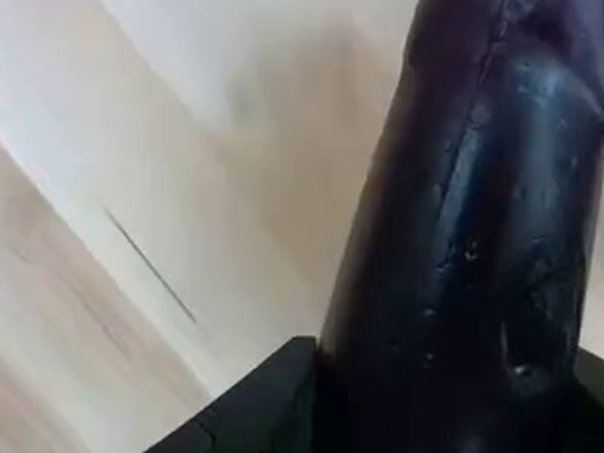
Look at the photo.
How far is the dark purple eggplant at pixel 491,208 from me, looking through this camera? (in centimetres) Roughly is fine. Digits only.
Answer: 8
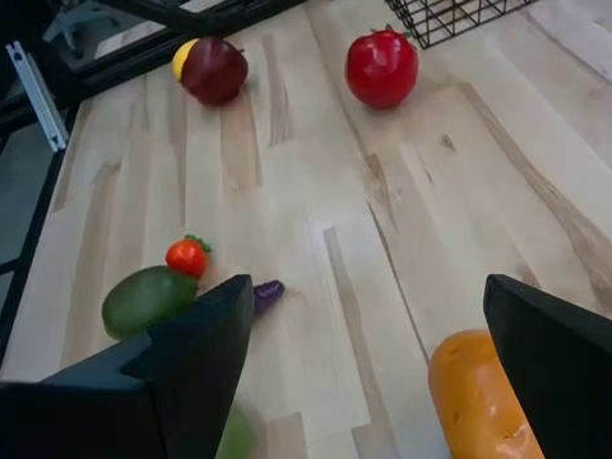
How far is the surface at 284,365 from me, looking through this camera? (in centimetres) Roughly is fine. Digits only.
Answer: 29
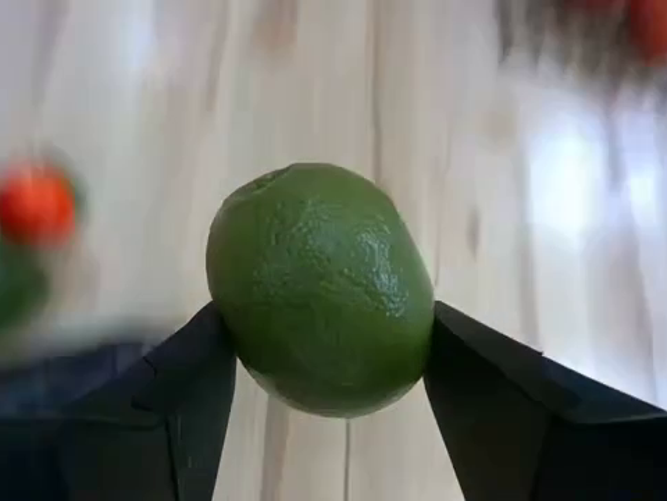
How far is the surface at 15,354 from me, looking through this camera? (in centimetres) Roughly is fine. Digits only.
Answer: 19
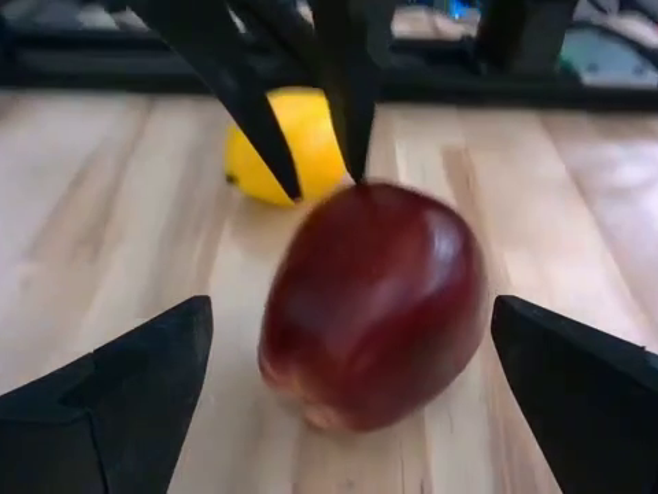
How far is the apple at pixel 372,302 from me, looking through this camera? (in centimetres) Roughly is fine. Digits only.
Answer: 12
